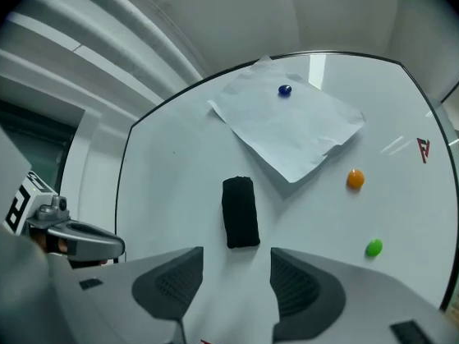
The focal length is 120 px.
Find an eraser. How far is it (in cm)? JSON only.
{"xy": [240, 211], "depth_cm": 18.7}
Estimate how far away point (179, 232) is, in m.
0.273
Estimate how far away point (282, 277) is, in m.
0.082
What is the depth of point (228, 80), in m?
0.302
